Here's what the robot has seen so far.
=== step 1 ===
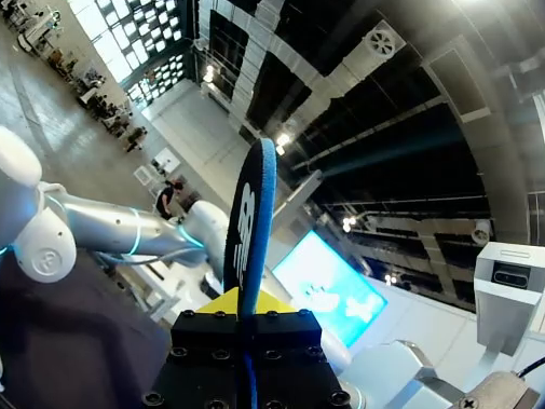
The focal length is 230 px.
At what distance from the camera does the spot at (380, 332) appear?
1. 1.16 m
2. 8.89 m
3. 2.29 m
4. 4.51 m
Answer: 3.
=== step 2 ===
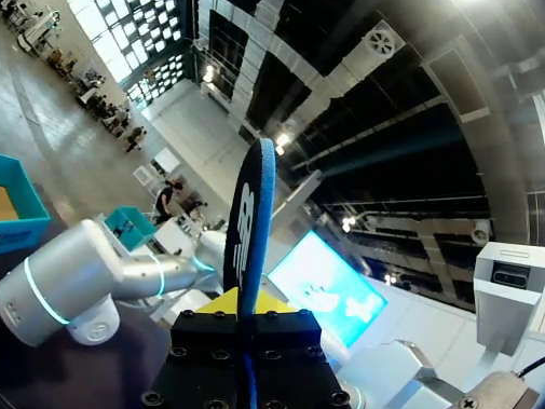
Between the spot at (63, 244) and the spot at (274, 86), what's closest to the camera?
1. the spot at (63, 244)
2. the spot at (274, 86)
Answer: 1.
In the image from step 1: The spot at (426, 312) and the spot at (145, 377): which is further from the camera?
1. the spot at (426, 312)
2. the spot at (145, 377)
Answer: 1.
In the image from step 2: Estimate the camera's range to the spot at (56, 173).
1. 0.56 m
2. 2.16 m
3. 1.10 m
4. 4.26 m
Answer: 2.
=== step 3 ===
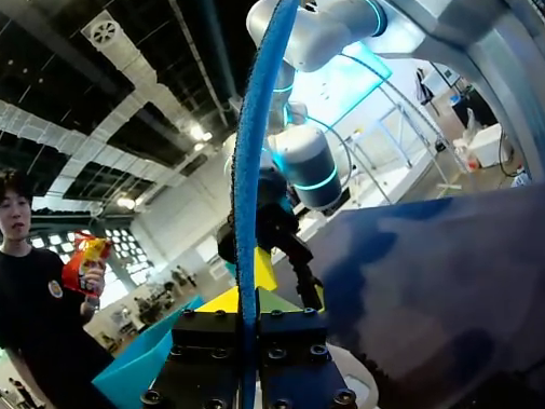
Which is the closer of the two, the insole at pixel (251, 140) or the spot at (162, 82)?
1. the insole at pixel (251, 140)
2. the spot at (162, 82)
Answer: 1.
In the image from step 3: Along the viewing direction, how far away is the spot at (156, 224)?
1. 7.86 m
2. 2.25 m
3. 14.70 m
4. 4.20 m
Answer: 1.
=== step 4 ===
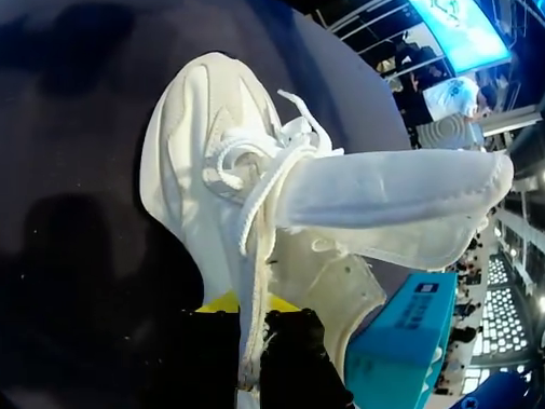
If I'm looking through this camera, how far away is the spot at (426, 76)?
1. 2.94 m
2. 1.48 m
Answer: 1.
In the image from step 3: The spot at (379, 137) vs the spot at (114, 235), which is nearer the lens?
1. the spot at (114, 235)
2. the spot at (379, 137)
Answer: 2.
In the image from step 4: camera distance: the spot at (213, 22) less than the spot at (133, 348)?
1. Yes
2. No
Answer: 2.
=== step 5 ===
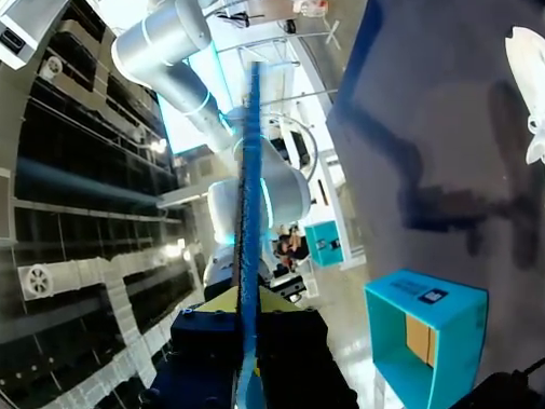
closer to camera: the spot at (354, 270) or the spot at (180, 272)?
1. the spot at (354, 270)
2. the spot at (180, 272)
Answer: 1.
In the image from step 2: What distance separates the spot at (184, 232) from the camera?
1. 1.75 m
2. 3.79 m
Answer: 2.
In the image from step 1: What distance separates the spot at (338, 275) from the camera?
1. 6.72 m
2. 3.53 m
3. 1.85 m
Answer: 3.
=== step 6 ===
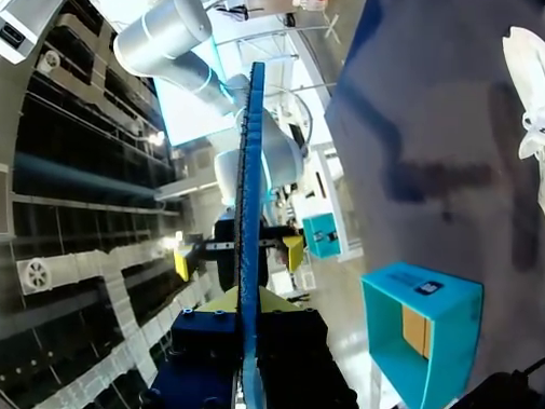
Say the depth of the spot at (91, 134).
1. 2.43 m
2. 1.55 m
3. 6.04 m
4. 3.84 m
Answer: 4.
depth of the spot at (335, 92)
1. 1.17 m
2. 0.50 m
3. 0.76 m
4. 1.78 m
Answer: 3.
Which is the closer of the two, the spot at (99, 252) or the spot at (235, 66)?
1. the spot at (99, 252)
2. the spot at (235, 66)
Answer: 2.
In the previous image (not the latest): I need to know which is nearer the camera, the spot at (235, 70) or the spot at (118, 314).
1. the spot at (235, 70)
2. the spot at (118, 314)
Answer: 1.
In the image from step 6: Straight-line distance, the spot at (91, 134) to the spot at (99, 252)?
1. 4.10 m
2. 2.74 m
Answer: 2.
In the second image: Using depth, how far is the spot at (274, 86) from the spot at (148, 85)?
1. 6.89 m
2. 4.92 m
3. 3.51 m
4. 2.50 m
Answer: 2.
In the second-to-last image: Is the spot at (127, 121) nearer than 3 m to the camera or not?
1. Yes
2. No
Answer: 2.
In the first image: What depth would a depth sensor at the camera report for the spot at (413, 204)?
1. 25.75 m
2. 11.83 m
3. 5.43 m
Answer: 3.
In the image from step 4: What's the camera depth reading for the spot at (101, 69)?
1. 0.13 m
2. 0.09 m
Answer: 1.
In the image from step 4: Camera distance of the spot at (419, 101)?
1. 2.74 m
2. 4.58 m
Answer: 1.
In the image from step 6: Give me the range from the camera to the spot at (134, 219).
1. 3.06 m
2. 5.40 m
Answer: 2.
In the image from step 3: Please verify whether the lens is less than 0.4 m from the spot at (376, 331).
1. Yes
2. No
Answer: 1.
